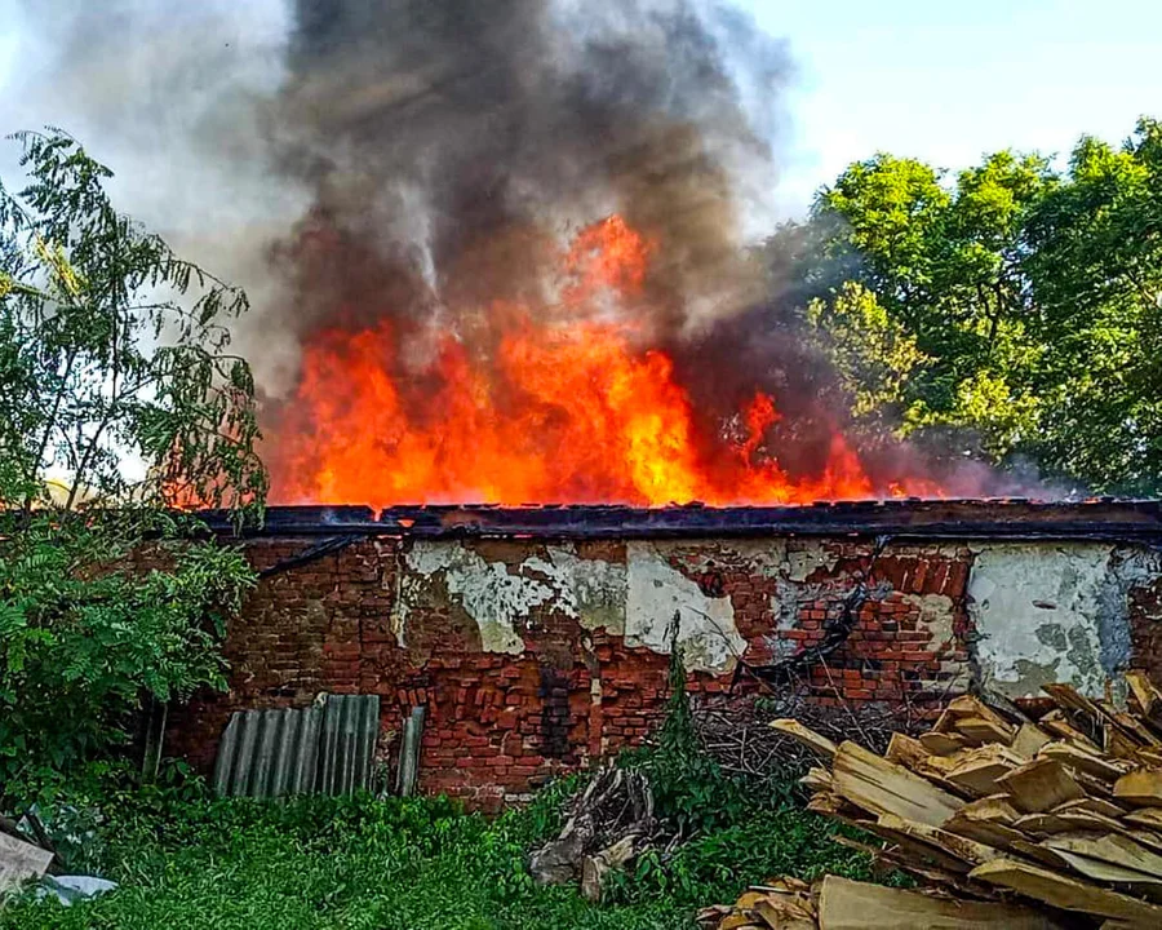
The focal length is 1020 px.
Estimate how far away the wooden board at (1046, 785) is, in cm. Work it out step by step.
Endpoints: (1010, 797), (1073, 773)
Real span ~ 30.3 cm
Apparent span = sqrt((1073 - 1010)**2 + (797 - 773)**2) = 67 px
Depth = focal length * real span / apparent span = 1020 * 30.3 / 67 = 461.3 cm
